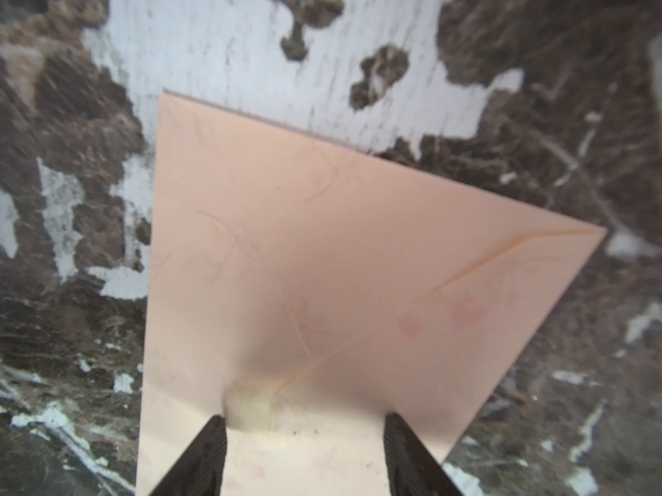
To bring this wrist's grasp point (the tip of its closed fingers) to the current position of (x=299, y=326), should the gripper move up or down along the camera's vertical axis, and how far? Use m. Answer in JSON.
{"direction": "up", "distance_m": 0.028}

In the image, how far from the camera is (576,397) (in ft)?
0.301

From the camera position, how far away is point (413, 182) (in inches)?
2.83

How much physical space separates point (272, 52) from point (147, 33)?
31mm

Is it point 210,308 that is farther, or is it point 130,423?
point 130,423

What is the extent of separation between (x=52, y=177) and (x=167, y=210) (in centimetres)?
3.7

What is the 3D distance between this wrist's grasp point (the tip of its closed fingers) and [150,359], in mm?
56

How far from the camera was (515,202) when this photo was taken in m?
0.073

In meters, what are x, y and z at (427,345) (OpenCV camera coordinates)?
(0.028, 0.027, 0.086)

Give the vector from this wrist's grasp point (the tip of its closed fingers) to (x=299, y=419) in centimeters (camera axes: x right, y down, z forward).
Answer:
(-0.1, 0.6, 0.4)

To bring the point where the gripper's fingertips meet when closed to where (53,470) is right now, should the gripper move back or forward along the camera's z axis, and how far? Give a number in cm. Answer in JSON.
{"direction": "forward", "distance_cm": 2.7}

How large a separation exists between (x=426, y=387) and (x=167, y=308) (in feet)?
0.285

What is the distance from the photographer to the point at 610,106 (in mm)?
66

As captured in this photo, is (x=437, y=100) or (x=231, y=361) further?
(x=231, y=361)

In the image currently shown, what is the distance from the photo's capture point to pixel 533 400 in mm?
93

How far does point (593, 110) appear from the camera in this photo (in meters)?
0.067

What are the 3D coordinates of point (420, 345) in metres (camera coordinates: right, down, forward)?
(0.026, 0.027, 0.086)

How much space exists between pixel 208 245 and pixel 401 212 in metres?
0.055

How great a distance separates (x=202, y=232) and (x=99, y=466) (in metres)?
0.126

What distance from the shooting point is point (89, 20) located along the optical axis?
0.062m

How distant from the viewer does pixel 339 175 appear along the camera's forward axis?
72mm

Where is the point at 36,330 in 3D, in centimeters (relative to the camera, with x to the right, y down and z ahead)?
(-11.1, 2.9, 9.4)

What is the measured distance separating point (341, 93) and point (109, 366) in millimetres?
120

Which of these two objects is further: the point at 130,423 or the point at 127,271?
the point at 130,423

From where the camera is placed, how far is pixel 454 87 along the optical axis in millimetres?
66
